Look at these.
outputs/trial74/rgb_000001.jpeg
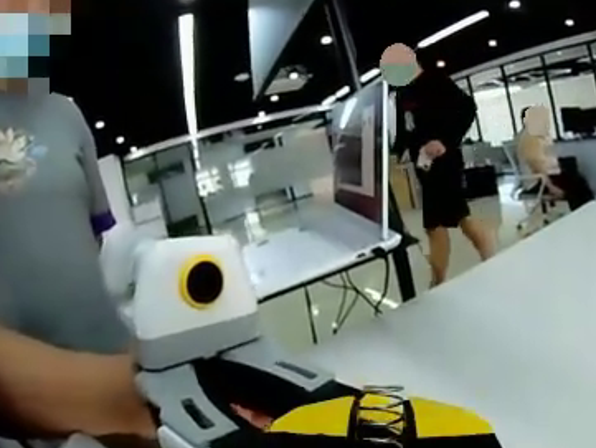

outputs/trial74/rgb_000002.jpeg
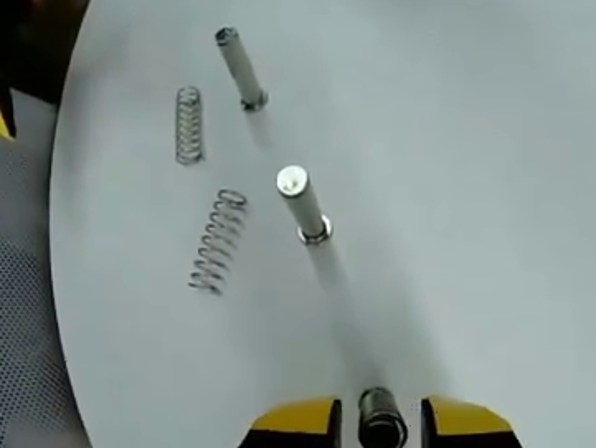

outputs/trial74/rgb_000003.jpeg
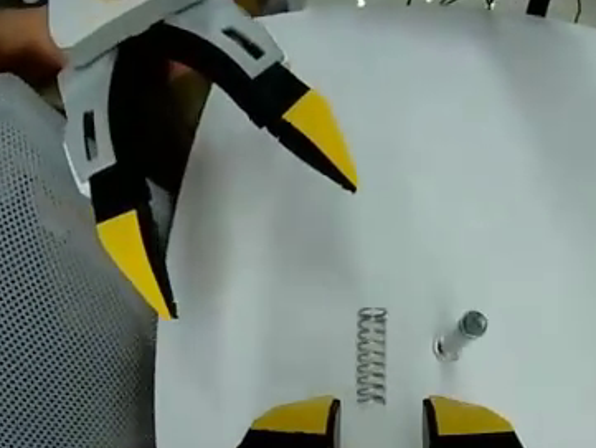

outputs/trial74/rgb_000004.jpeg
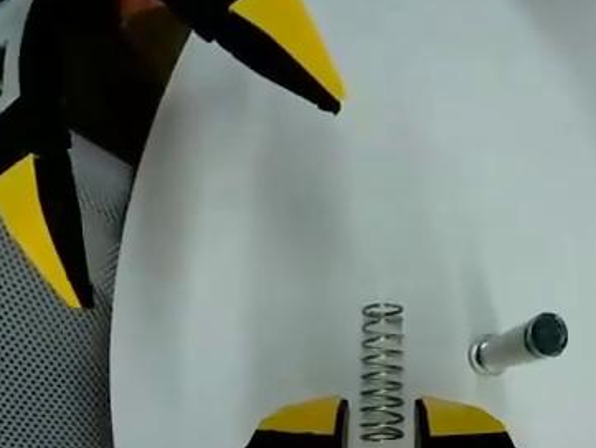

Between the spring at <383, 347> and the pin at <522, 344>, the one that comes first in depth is the pin.
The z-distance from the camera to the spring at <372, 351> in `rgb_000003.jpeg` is 0.18 m.
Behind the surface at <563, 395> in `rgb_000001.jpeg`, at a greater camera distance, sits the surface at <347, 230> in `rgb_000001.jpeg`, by 0.39 m.
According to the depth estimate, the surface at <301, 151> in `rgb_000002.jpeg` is 0.19 m from the camera.
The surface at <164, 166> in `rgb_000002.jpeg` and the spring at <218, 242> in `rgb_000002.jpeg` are 0.07 m apart.
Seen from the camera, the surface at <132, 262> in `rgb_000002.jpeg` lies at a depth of 0.19 m.
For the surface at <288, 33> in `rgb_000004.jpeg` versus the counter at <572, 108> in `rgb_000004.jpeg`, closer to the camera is the surface at <288, 33> in `rgb_000004.jpeg`.
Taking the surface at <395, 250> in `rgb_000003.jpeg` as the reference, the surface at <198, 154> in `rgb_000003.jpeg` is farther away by 0.08 m.
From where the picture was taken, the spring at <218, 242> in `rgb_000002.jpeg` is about 0.18 m away.
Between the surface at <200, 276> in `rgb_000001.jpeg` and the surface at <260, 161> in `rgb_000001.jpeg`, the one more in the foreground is the surface at <200, 276> in `rgb_000001.jpeg`.
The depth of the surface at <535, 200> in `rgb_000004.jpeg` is 0.13 m.
